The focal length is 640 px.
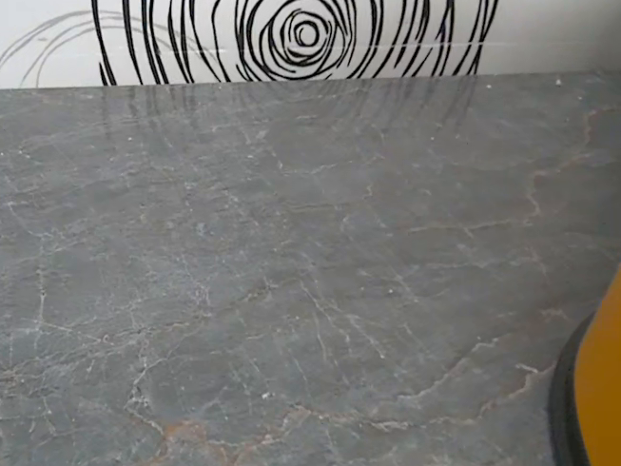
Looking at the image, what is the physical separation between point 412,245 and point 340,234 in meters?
0.04

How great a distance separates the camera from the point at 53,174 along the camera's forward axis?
359 mm

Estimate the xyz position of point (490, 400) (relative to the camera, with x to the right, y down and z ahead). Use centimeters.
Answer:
(6.9, 6.3, 27.7)

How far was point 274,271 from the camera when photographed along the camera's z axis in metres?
0.32

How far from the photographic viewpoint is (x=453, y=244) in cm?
35.1

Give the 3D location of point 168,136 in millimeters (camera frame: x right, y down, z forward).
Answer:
(-93, -59, 402)

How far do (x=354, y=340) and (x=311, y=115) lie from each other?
19.4 centimetres

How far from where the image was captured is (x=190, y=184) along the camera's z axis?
14.44 inches

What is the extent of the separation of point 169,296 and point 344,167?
146 mm

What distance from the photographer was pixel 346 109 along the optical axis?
1.476ft

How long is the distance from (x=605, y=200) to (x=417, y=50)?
0.662ft

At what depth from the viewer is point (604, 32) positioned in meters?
0.56

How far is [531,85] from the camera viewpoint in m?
0.51

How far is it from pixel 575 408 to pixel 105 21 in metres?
0.39

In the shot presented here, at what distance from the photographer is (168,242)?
1.070 ft

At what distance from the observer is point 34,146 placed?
0.38 meters

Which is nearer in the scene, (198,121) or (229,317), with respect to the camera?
(229,317)

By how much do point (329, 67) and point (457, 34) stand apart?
0.344ft

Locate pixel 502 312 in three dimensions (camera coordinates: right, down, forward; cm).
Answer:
(8.5, 3.4, 31.8)
